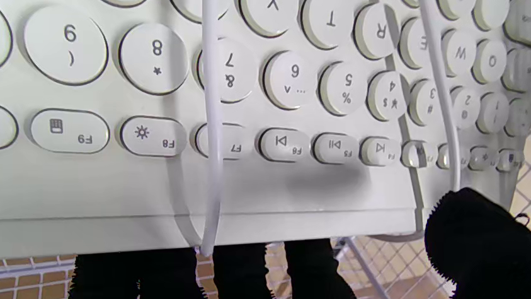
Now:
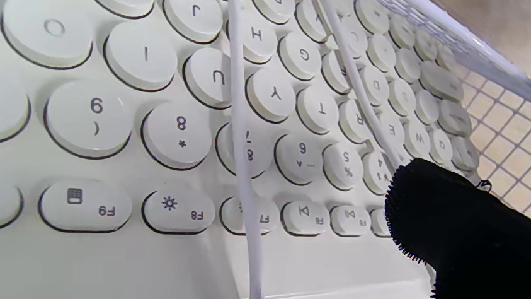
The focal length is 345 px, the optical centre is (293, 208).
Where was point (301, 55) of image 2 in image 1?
out of view
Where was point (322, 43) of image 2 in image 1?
out of view
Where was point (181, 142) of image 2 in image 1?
moved
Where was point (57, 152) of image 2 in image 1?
moved
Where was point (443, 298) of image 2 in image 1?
on the gripper
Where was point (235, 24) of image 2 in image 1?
out of view
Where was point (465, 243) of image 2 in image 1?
on the gripper
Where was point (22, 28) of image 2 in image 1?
out of view
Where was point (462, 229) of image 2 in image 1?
on the gripper
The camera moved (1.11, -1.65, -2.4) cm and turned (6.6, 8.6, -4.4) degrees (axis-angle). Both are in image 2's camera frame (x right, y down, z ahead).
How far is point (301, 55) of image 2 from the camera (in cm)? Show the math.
In image 1: out of view, so can't triangulate
Estimated depth ≈ 10.2 cm
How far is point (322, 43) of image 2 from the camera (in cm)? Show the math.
In image 1: out of view, so can't triangulate
Estimated depth ≈ 11.1 cm
